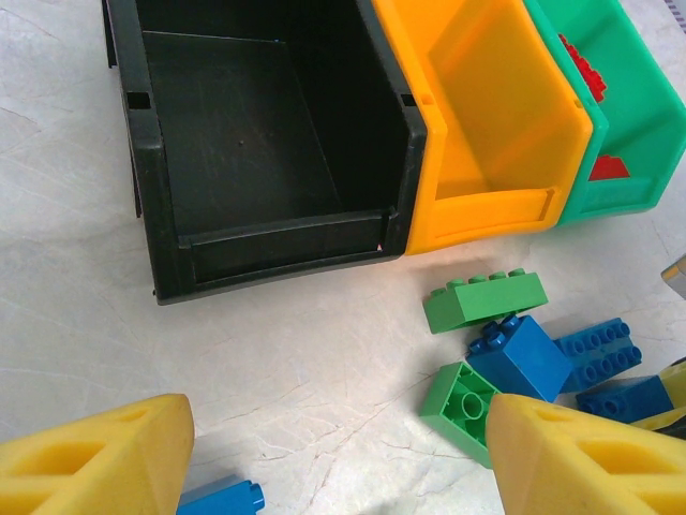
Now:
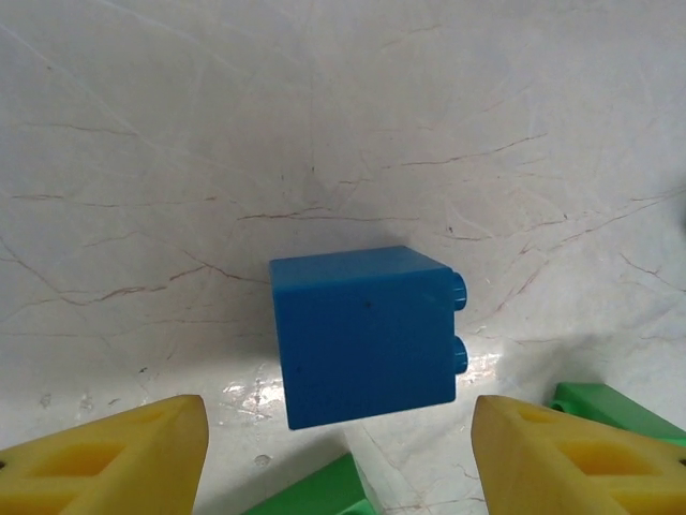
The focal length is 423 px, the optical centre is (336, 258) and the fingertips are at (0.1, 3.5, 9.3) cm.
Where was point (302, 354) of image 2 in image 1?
out of view
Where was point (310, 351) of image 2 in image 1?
out of view
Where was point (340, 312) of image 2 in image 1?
out of view
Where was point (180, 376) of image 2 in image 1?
out of view
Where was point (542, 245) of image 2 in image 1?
[328, 448]
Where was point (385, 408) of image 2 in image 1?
out of view
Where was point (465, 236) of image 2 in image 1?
[274, 456]
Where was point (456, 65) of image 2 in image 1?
[245, 356]
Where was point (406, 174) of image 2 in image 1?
[227, 426]
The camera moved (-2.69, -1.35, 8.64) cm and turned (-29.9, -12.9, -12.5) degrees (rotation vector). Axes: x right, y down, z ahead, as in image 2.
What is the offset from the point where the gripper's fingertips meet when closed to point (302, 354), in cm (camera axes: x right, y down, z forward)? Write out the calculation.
In image 1: out of view, so can't triangulate
Depth by eye: about 8.7 cm
Right of the camera = (x - centre x) * depth / focal length = (302 - 336) * 8.7 / 423 = -0.7 cm
Down from the camera = (y - centre y) * depth / focal length = (354 - 258) * 8.7 / 423 = 2.0 cm
Offset = (right, down, depth) - fingertips = (-0.7, 2.0, 8.7) - (0.1, 3.5, 9.3) = (-0.8, -1.5, -0.6) cm
Would the fingertips close on that exact spot? maybe
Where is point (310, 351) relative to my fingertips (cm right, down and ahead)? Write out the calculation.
In image 1: out of view, so can't triangulate
Depth by eye: about 8.7 cm
Right of the camera = (x - centre x) * depth / focal length = (310 - 336) * 8.7 / 423 = -0.5 cm
Down from the camera = (y - centre y) * depth / focal length = (351 - 258) * 8.7 / 423 = 1.9 cm
Offset = (right, down, depth) - fingertips = (-0.5, 1.9, 8.7) - (0.1, 3.5, 9.3) = (-0.6, -1.6, -0.6) cm
Would the fingertips close on that exact spot? maybe
